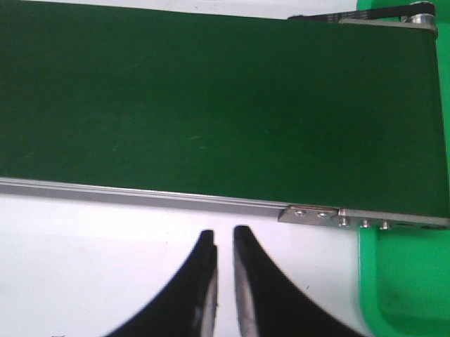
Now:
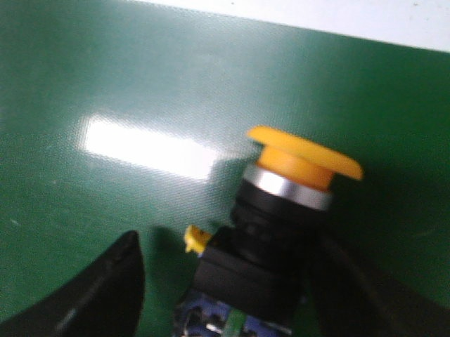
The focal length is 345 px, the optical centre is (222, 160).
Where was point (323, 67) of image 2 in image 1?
[139, 23]
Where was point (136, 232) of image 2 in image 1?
on the gripper
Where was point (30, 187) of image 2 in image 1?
out of view
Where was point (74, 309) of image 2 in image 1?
on the gripper
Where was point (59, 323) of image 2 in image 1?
on the gripper
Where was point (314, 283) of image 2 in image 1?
on the gripper
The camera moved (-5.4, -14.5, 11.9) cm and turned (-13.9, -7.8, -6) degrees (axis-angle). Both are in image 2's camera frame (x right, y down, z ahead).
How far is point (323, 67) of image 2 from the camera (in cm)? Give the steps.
Same point in image 1: (139, 23)
Lens distortion: small
Corrected for the turn = (139, 23) rotated by (13.9, 7.8, 6) degrees = (200, -89)
Disparity in y = -89 - 67 = -156 px
Pixels from centre = -89 - 160 = -249 px
Depth = (focal length * move down - pixels from centre * move ahead) / disparity = (345 * (-14.5) - (-249) * 11.9) / (-156) = (-5002.5 - (-2963.1)) / (-156) = -2039.4 / (-156) = 13.1 cm
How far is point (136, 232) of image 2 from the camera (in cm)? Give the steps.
Same point in image 1: it moves with the camera, so can't triangulate
Estimated depth ~ 11.0 cm
